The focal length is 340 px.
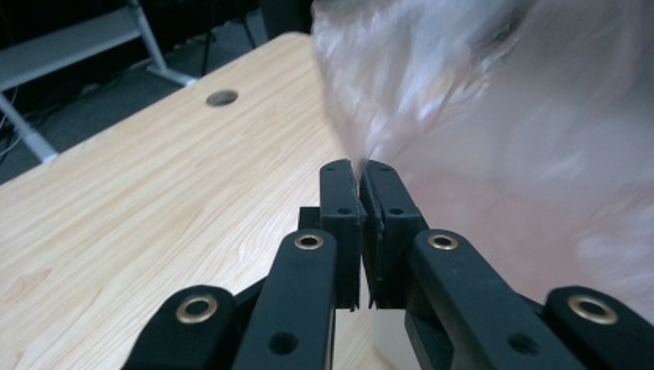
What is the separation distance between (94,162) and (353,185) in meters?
0.45

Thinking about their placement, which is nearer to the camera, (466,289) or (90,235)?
(466,289)

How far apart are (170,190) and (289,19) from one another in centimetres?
120.2

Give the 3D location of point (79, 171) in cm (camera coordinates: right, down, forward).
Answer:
(-30.6, -1.7, 41.7)

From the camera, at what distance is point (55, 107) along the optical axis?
1.83 metres

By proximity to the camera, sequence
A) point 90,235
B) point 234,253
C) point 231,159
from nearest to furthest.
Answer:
point 234,253, point 90,235, point 231,159

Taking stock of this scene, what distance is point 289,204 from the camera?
354 mm

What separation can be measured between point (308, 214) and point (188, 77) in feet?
6.70

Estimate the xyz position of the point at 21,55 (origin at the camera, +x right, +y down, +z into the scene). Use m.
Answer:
(-1.447, -0.613, 1.605)

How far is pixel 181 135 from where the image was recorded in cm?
45.6

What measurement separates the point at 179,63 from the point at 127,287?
208.0 centimetres

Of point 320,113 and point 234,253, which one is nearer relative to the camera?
point 234,253

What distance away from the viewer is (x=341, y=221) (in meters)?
0.08

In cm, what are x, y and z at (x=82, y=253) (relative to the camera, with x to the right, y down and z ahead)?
(-23.7, 6.6, 32.8)

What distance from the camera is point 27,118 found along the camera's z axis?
1.77 m

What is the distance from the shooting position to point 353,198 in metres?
0.09

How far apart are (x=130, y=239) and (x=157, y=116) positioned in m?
0.23

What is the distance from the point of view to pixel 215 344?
0.05m

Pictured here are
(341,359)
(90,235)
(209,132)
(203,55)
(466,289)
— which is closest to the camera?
(466,289)

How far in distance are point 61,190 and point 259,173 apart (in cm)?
23.2

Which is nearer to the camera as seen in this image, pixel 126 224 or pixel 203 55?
pixel 126 224

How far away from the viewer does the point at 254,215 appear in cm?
34.7

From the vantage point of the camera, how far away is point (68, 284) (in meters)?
0.30
